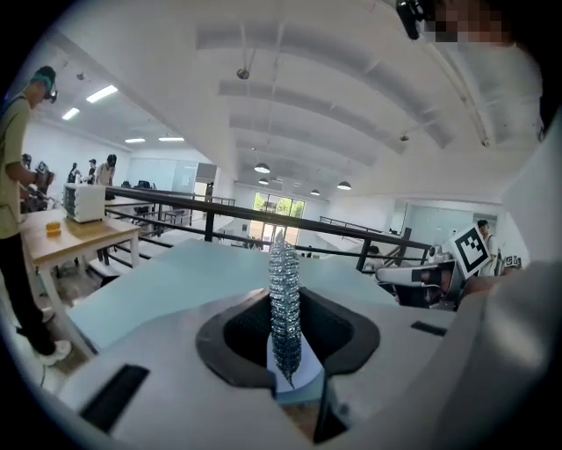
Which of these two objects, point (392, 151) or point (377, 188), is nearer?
point (392, 151)

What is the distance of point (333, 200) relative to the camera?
21.912 ft

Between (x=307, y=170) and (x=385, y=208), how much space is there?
12.546ft

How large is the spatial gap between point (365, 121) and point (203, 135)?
418.5 centimetres

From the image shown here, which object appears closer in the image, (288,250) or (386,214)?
(288,250)

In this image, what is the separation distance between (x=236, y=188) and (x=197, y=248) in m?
6.320

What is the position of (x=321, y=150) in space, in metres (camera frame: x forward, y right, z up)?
(4.451, 1.460, 2.741)

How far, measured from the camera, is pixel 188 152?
4.152m

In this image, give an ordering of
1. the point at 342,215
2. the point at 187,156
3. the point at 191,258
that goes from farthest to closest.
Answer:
the point at 342,215
the point at 187,156
the point at 191,258

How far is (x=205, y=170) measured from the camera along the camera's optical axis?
4.698 m

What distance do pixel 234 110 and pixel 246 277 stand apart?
4.437m

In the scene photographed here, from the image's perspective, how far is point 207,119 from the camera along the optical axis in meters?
2.459

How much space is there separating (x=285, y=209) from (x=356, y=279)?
606.7 centimetres

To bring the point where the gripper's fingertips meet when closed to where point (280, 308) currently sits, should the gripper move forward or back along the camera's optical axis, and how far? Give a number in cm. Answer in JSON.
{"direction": "back", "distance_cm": 3.7}

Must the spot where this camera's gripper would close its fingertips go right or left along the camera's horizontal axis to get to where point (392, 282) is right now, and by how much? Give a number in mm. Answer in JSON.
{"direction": "right", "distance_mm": 170}

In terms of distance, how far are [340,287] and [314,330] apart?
65.5 cm

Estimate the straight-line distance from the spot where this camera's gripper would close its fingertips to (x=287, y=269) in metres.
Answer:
0.041

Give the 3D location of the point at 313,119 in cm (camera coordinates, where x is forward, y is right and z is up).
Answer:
(305.6, 87.0, 291.5)

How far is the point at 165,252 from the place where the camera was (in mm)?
538

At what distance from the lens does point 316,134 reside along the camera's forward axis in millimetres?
3697

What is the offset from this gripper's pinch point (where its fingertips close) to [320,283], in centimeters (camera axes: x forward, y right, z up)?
(51.1, 18.1, -24.0)

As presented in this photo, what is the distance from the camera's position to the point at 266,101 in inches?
103.83

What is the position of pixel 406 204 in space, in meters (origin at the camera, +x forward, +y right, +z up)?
(4.253, 5.051, 0.836)

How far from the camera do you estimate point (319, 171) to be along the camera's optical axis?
6056 mm

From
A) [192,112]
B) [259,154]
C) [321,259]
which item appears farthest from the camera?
[259,154]

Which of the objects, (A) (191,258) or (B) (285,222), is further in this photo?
(B) (285,222)

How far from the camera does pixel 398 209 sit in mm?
4538
